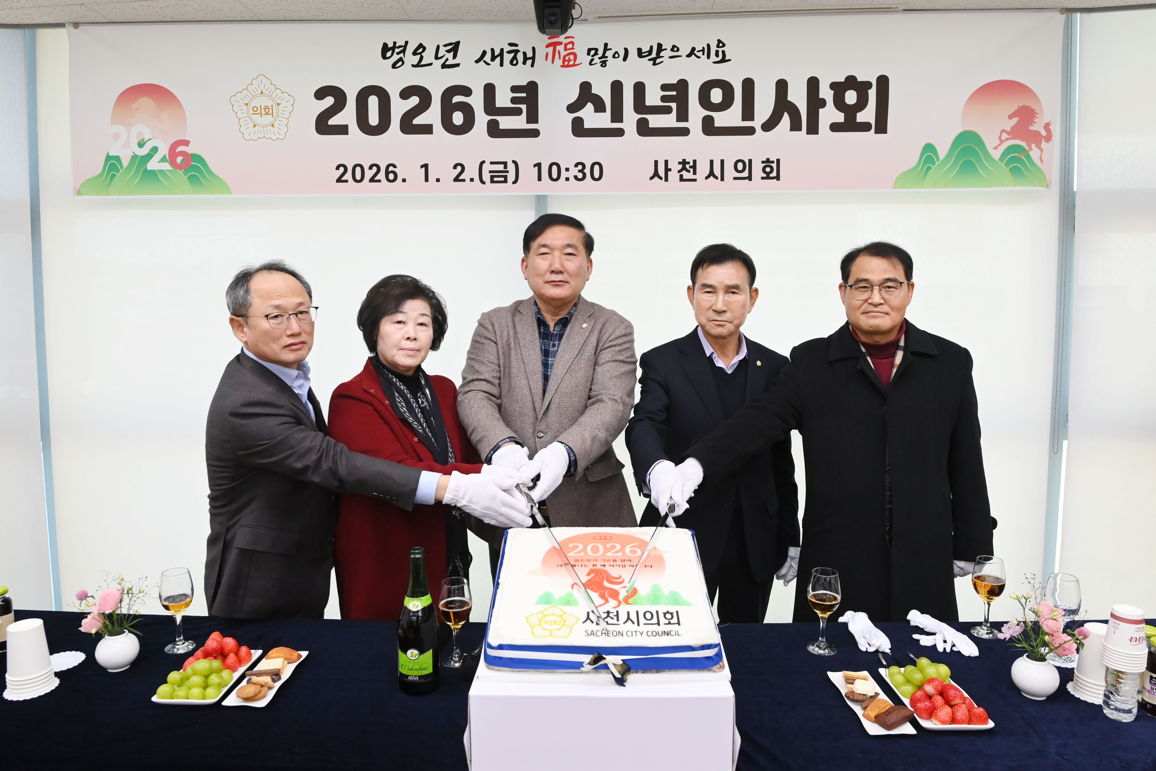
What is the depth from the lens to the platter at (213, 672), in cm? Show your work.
Edge pixels: (161, 703), (232, 637)
Real size across the view ≈ 21.3 cm
Size in the image = √((232 − 161)² + (703 − 637)²) = 97 px
Focal length ≈ 670 px
Depth = focal length × real size ÷ size in the image = 670 × 21.3 ÷ 97 = 147.1 cm
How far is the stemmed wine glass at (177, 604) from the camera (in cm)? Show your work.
Edge pixels: (175, 568), (178, 654)
Real size across the view ≈ 20.7 cm
Size in the image = √((178 − 175)² + (654 − 568)²) = 86 px
Depth = focal length × real size ÷ size in the image = 670 × 20.7 ÷ 86 = 161.3 cm
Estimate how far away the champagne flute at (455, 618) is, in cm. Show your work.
Edge pixels: (455, 576), (455, 667)
Real size across the view ≈ 21.0 cm
Size in the image = 667 − 576 = 91 px
Depth = focal length × real size ÷ size in the image = 670 × 21.0 ÷ 91 = 154.6 cm
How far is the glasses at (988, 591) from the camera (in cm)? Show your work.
Edge pixels: (989, 555), (987, 638)
Real size across the view ≈ 21.1 cm
Size in the image = √((989 − 987)² + (638 − 555)²) = 83 px
Depth = focal length × real size ÷ size in the image = 670 × 21.1 ÷ 83 = 170.3 cm
